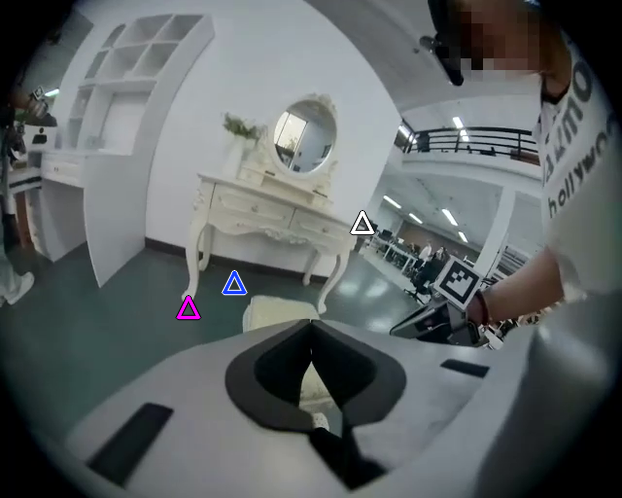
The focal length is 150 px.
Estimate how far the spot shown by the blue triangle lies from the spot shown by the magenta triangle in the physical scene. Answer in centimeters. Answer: 43.0 cm
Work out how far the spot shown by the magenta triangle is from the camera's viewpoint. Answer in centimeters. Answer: 70.1 cm
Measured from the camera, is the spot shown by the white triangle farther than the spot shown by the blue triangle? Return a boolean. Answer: True
